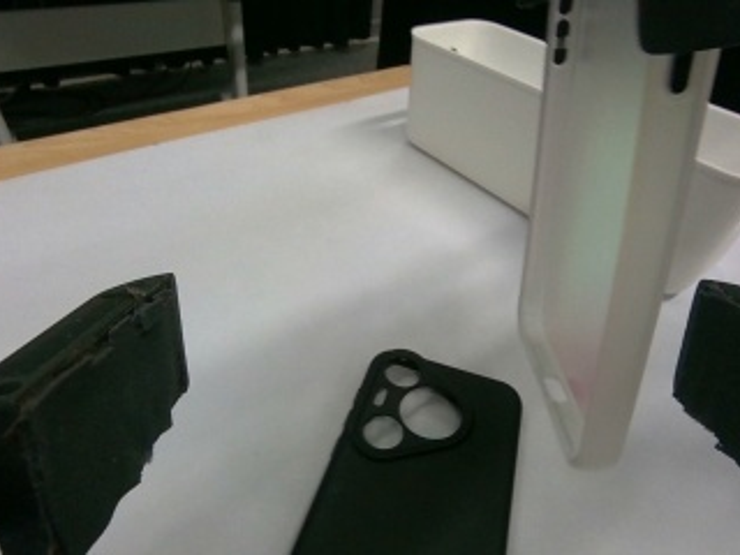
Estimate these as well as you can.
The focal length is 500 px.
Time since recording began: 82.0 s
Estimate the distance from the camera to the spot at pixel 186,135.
47.9 cm

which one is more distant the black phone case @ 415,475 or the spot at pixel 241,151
the spot at pixel 241,151

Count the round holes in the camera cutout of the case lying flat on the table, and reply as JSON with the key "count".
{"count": 3}

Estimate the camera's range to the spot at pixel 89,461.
6.4 cm

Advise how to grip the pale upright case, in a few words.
Gently by its side edges, without squeezing hard.

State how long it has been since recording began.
82.0 s

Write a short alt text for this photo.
A dark phone case lies on a white surface beside an upright pale case, with white containers behind.

